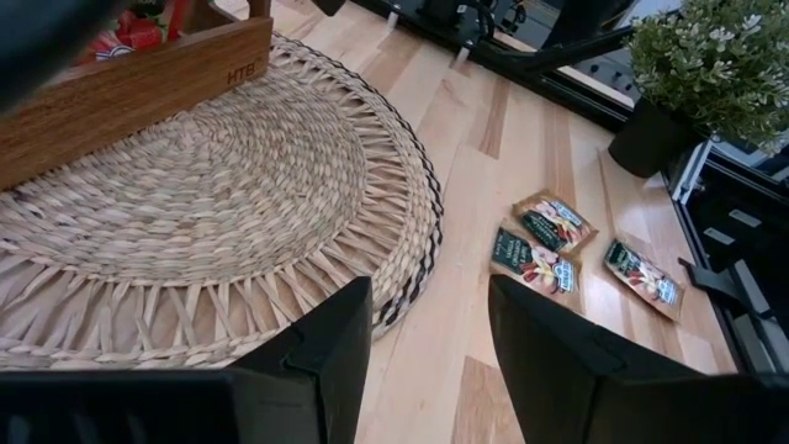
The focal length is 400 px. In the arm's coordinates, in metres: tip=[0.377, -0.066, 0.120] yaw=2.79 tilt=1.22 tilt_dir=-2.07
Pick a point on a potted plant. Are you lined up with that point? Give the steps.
Potted plant: pixel (710, 49)
Going straight down, the gripper lands at: (324, 441)
Gap right in the picture ≈ 0.273 m
Gap up in the picture ≈ 0.313 m
Picture right, in the arm's axes = (cos(yaw), sin(yaw)) = (cos(2.79), sin(2.79)) = (-0.939, 0.344)
Picture up, in the arm's axes = (-sin(yaw), cos(yaw)) = (-0.344, -0.939)
Move = gap right × picture right + gap up × picture up = 0.273 × (-0.939, 0.344) + 0.313 × (-0.344, -0.939) = (-0.364, -0.200) m
New position = tip + move = (0.377, -0.066) + (-0.364, -0.200) = (0.013, -0.266) m
Distance to move = √((-0.364)² + (-0.200)²) = 0.415 m
Lined up (within 0.02 m)? 0.415 ≥ 0.02, so no
